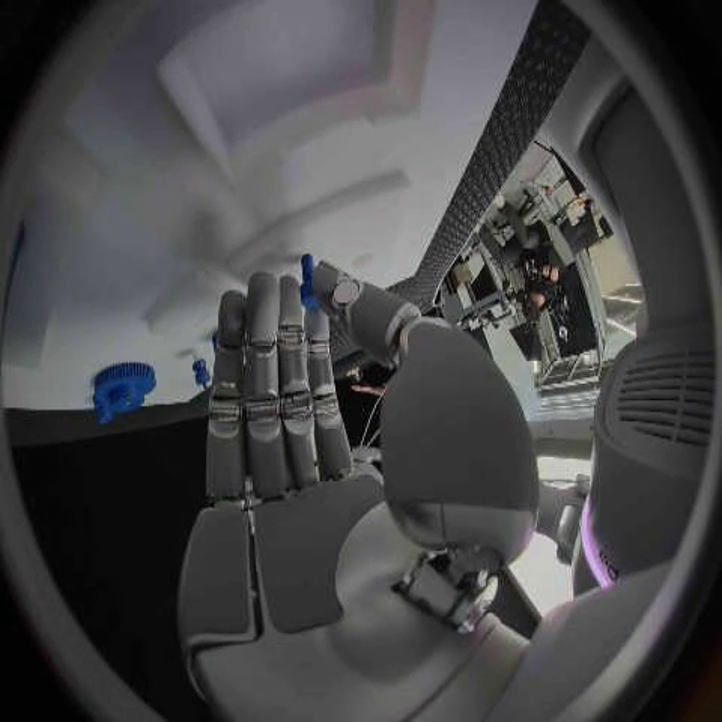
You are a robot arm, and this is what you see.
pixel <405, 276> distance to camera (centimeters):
25.0
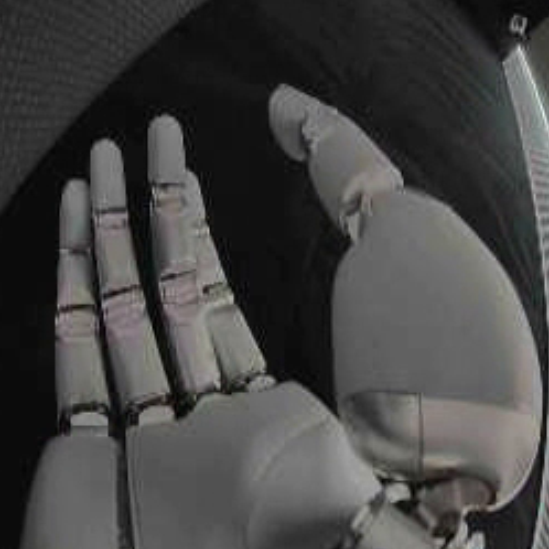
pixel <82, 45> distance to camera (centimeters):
18.7
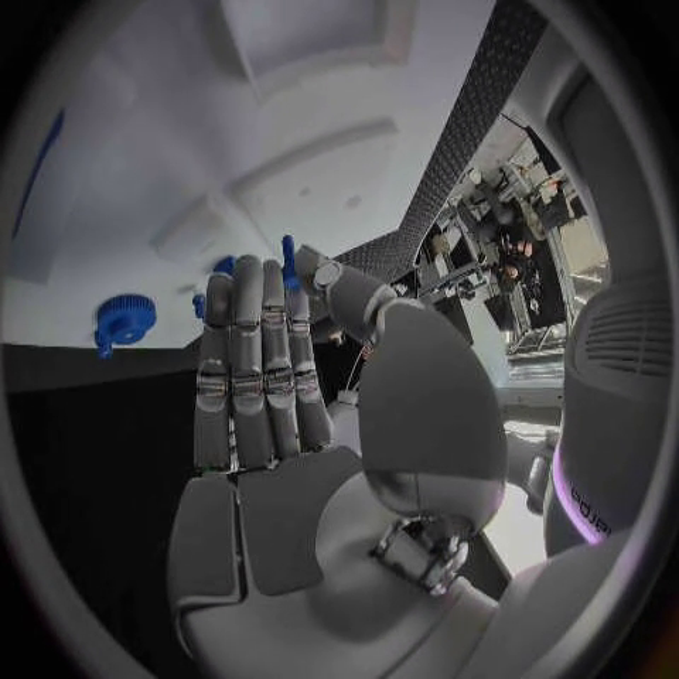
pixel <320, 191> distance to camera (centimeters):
12.9
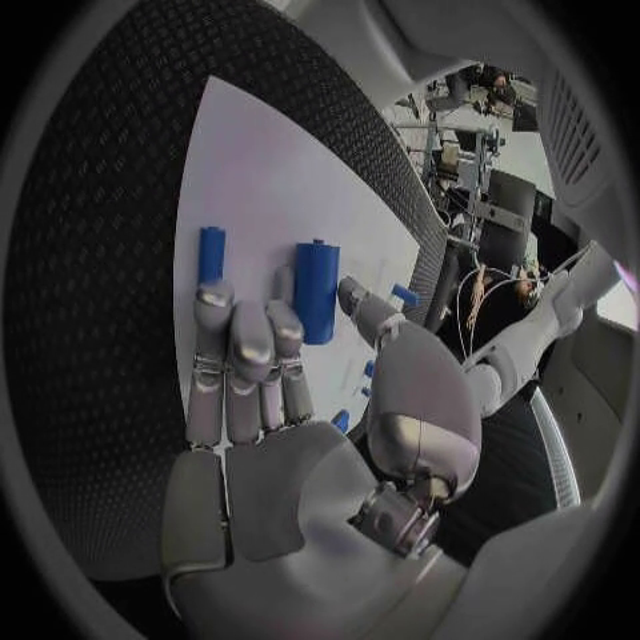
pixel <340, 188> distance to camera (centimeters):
14.4
